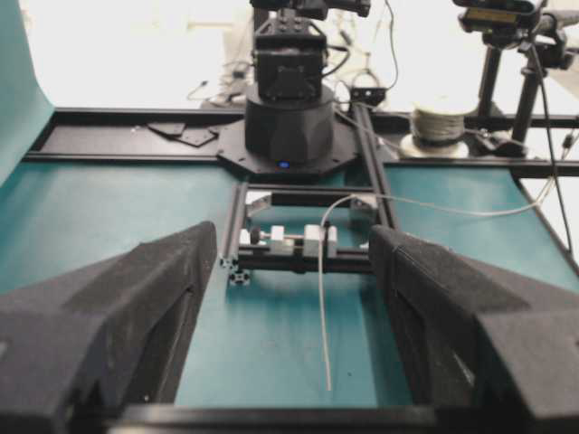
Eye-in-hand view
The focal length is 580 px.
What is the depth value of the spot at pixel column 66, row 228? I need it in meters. 0.671
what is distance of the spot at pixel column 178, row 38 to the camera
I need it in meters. 1.391
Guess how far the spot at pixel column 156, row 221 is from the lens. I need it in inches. 27.2
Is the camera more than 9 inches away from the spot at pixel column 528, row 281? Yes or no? No
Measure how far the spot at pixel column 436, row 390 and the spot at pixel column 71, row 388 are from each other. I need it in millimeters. 75
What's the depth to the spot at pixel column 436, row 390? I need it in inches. 4.9
